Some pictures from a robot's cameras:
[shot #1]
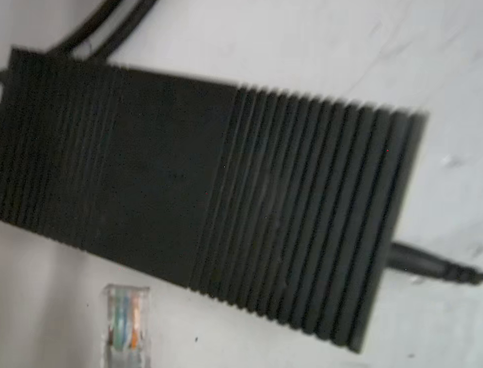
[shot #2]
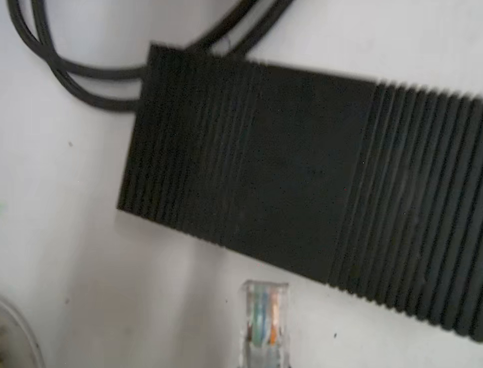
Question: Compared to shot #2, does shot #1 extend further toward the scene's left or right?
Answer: Right

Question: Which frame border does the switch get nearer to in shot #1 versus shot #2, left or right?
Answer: Left

